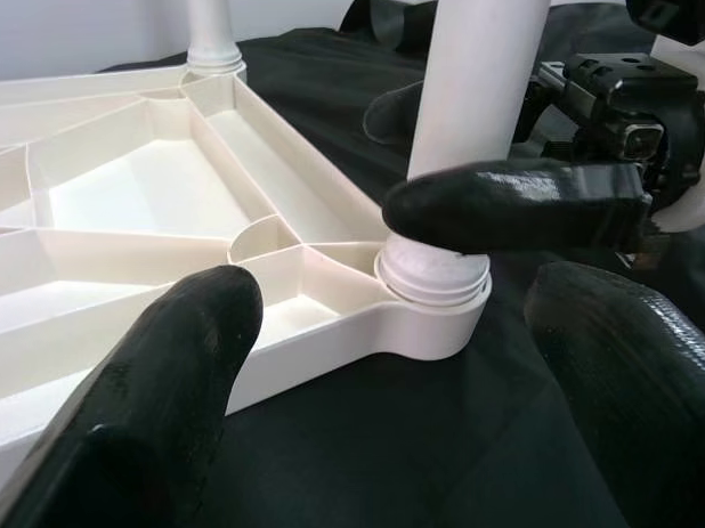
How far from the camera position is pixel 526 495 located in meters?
0.17

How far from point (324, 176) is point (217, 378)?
0.22 m

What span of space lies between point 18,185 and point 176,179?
88mm

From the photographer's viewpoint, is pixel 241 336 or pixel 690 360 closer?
pixel 690 360

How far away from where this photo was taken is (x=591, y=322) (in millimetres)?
76

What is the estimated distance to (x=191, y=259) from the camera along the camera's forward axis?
0.22 meters

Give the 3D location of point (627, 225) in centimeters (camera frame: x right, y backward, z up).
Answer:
(8.3, -13.9, 1.2)

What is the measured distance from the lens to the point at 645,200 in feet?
0.45

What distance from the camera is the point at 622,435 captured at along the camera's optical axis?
0.226 ft

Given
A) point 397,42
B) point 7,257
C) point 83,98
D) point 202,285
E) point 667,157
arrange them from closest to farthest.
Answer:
1. point 202,285
2. point 667,157
3. point 7,257
4. point 83,98
5. point 397,42

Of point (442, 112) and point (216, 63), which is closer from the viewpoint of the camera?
point (442, 112)

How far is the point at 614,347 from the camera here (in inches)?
2.78

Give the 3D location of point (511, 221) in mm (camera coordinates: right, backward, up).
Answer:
(48, -138, 12)

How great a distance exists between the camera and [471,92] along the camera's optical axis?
159mm

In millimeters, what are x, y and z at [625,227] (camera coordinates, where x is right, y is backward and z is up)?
(83, -139, 11)

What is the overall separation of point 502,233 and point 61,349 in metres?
0.17

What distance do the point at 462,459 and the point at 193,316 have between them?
0.478 feet

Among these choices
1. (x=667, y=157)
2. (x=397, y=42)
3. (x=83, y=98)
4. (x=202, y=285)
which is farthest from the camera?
(x=397, y=42)

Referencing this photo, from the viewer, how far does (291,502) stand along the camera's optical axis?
0.17 m

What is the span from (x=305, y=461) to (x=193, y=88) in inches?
11.98

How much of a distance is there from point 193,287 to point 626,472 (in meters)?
0.08

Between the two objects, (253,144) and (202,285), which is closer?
(202,285)

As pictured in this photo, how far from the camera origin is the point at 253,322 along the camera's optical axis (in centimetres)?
9.6
